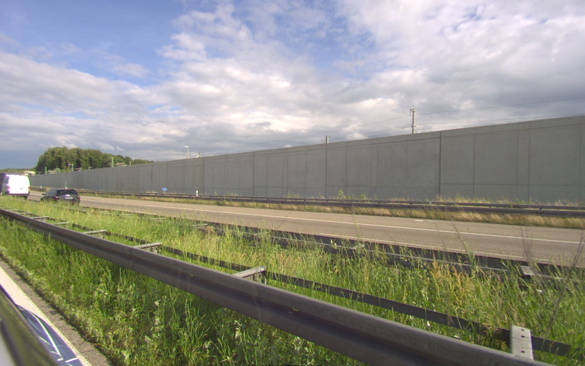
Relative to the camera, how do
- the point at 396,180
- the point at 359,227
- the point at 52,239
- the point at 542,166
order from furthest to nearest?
the point at 396,180, the point at 542,166, the point at 359,227, the point at 52,239

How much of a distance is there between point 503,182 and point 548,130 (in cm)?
381

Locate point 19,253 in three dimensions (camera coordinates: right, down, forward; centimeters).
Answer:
(-544, 141, 615)

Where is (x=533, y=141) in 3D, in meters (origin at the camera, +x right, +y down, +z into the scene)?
(15.31, -2.46, 19.00)

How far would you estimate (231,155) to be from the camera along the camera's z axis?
38.0 metres

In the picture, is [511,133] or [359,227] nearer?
[359,227]

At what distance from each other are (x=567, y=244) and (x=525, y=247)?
191 centimetres

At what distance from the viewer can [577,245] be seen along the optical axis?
857 centimetres

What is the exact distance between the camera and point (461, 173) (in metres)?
21.5

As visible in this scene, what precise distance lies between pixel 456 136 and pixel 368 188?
7.70 meters

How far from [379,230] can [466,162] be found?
44.6 ft

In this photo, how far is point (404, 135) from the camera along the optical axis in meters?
24.1

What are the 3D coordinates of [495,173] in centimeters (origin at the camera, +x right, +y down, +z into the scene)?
(1379, -58, 2022)

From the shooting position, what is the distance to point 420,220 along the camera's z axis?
16050 mm

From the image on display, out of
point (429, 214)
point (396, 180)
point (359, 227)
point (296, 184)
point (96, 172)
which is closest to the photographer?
point (359, 227)

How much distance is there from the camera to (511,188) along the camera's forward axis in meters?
19.7

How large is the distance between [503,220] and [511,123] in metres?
8.49

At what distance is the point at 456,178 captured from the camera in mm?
21684

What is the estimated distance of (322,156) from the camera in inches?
1145

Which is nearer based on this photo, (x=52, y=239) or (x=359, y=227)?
(x=52, y=239)

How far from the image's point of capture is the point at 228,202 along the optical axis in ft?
95.0

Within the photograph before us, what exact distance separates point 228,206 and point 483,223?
20.2 metres

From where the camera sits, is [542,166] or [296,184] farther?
[296,184]
